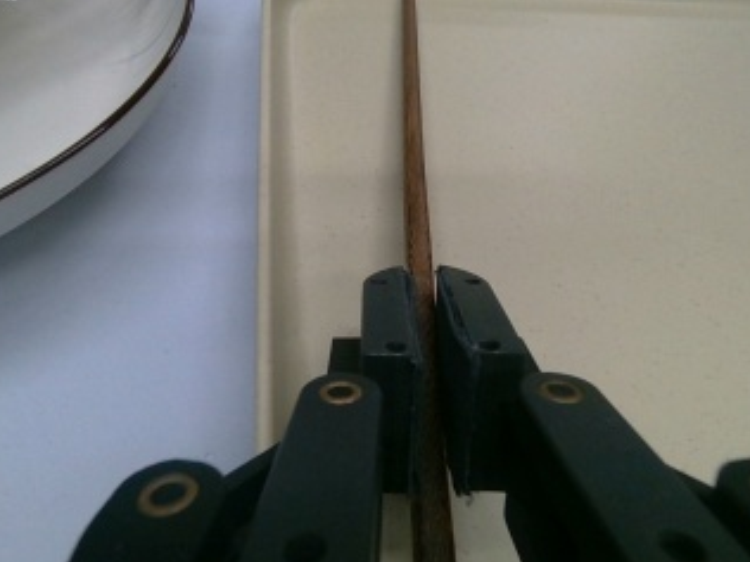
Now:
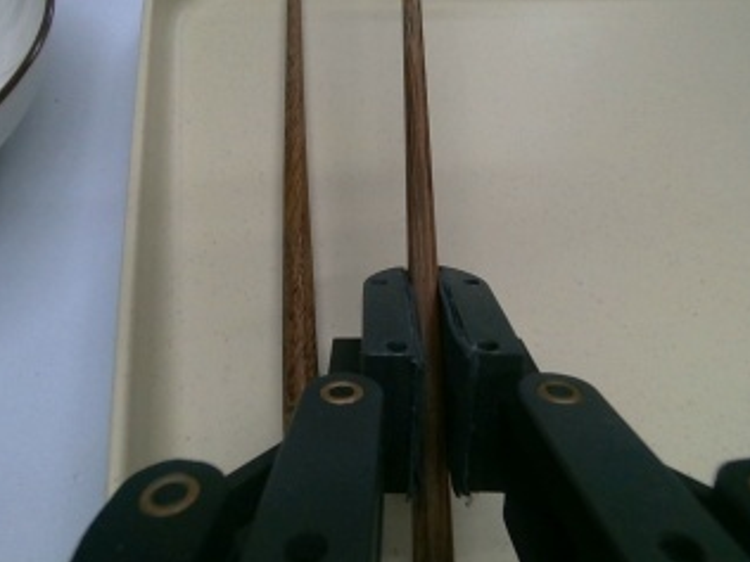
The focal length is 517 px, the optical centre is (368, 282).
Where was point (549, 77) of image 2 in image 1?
[658, 90]
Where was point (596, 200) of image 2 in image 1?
[711, 219]
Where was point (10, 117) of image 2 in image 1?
[157, 100]
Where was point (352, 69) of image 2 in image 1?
[461, 72]
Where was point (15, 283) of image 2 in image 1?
[145, 260]
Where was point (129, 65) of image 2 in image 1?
[245, 55]
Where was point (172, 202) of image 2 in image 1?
[293, 193]
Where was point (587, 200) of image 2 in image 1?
[701, 219]
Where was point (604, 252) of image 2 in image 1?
[720, 273]
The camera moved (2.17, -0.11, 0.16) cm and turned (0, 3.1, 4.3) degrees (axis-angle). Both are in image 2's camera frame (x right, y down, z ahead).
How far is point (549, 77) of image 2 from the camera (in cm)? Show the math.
Match in image 1: (658, 90)
Lens distortion: small
Corrected for the turn = (658, 90) rotated by (0, -3.1, -4.3) degrees = (608, 76)
Shift in x = 608 - 549 = 59 px
Pixels from centre = 608 - 368 = 240 px
Depth = (focal length * move right - pixels from centre * move ahead) / shift = (517 * 2.17 - 240 * 0.16) / 59 = (1121.89 - 38.4) / 59 = 1083.49 / 59 = 18.4 cm
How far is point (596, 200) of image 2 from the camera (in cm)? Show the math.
Match in image 1: (711, 219)
Lens distortion: small
Corrected for the turn = (711, 219) rotated by (0, -3.1, -4.3) degrees = (667, 197)
Shift in x = 667 - 596 = 71 px
Pixels from centre = 667 - 368 = 299 px
Depth = (focal length * move right - pixels from centre * move ahead) / shift = (517 * 2.17 - 299 * 0.16) / 71 = (1121.89 - 47.84) / 71 = 1074.05 / 71 = 15.1 cm
